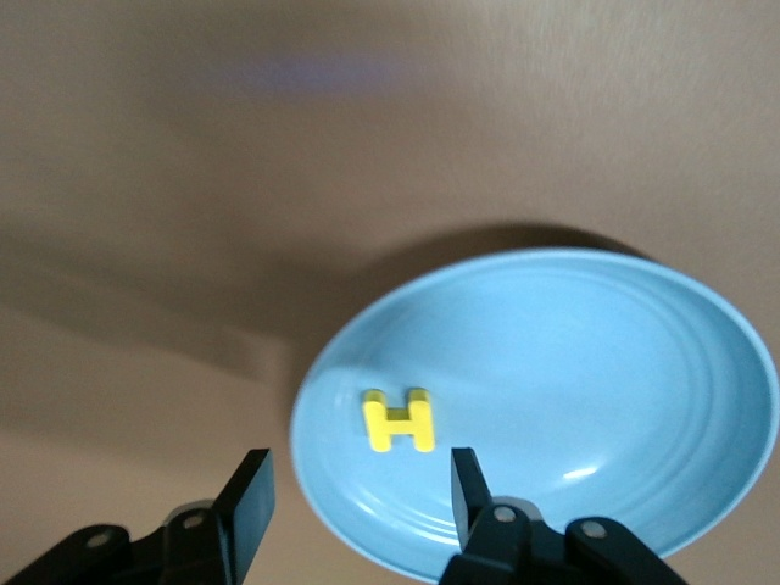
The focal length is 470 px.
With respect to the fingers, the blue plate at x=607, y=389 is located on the right.
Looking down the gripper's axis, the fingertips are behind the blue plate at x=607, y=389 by 4.2 cm.
